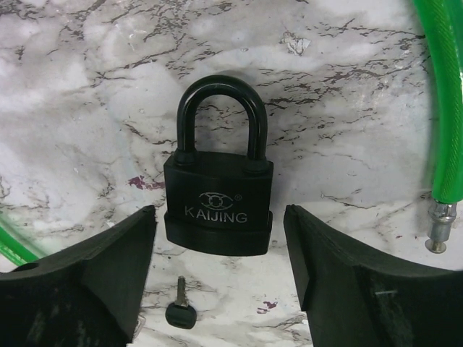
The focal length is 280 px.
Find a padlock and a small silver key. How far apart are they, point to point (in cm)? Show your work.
Padlock: at (219, 215), depth ≈ 13.8 cm
Small silver key: at (181, 314), depth ≈ 23.4 cm
Difference across the image ≈ 10.3 cm
Depth difference = 23.4 - 13.8 = 9.6 cm
Total distance = √(difference across the image² + depth difference²) = √(10.3² + 9.6²) = 14.1 cm
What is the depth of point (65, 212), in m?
0.20
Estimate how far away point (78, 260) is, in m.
0.08
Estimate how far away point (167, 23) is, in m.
0.12
